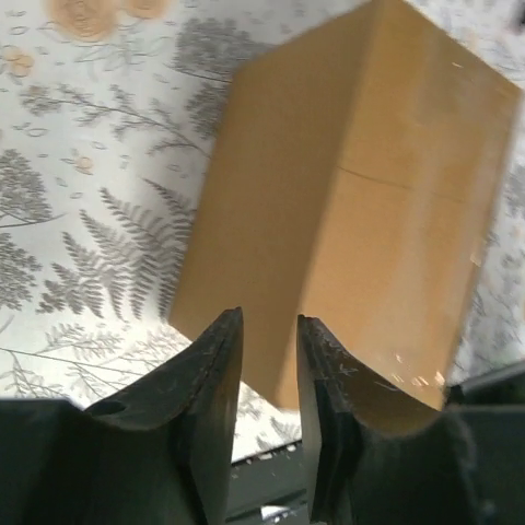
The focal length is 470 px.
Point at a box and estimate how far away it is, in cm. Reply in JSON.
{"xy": [361, 155], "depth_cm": 21.0}
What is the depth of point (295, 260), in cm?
21.6
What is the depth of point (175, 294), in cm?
33.8
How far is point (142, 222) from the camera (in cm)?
32.4
